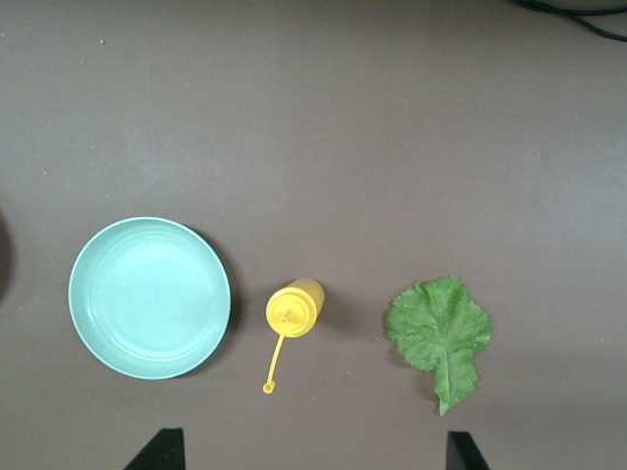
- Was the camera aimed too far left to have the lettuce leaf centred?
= yes
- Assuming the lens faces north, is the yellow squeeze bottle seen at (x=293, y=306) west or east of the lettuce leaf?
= west
